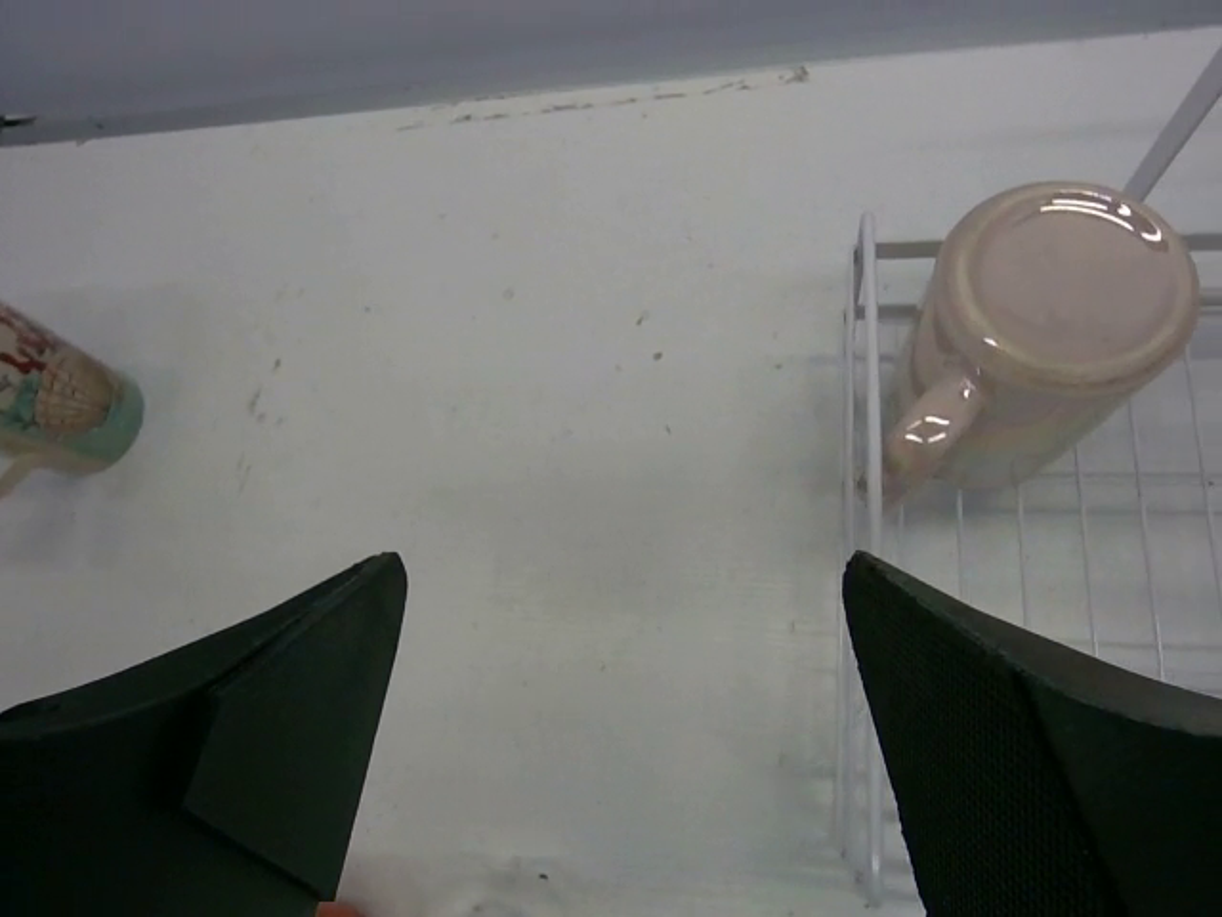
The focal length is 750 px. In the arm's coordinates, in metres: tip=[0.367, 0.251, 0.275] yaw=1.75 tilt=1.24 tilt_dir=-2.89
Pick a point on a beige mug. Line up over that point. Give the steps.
Beige mug: pixel (1062, 297)
Going straight down, the gripper lands at: (727, 673)
Offset right in the picture ~ 0.129 m
Offset up in the picture ~ 0.106 m
Picture right, in the arm's axes = (cos(yaw), sin(yaw)) = (cos(1.75), sin(1.75)) = (-0.178, 0.984)
Picture up, in the arm's axes = (-sin(yaw), cos(yaw)) = (-0.984, -0.178)
Move = offset right * picture right + offset up * picture up = 0.129 * (-0.178, 0.984) + 0.106 * (-0.984, -0.178) = (-0.127, 0.108) m
Goal = tip + move = (0.367, 0.251) + (-0.127, 0.108) = (0.240, 0.359) m
Length of the move = sqrt((-0.127)**2 + 0.108**2) = 0.167 m
Lined up to begin with (within 0.02 m)? 0.167 >= 0.02, so no
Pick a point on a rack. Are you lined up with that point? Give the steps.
Rack: pixel (1096, 554)
Going straight down, the gripper lands at: (727, 673)
Offset right in the picture ~ 0.186 m
Offset up in the picture ~ 0.054 m
Picture right, in the arm's axes = (cos(yaw), sin(yaw)) = (cos(1.75), sin(1.75)) = (-0.178, 0.984)
Picture up, in the arm's axes = (-sin(yaw), cos(yaw)) = (-0.984, -0.178)
Move = offset right * picture right + offset up * picture up = 0.186 * (-0.178, 0.984) + 0.054 * (-0.984, -0.178) = (-0.086, 0.173) m
Goal = tip + move = (0.367, 0.251) + (-0.086, 0.173) = (0.281, 0.424) m
Length of the move = sqrt((-0.086)**2 + 0.173**2) = 0.193 m
Lined up (within 0.02 m)? 0.193 >= 0.02, so no
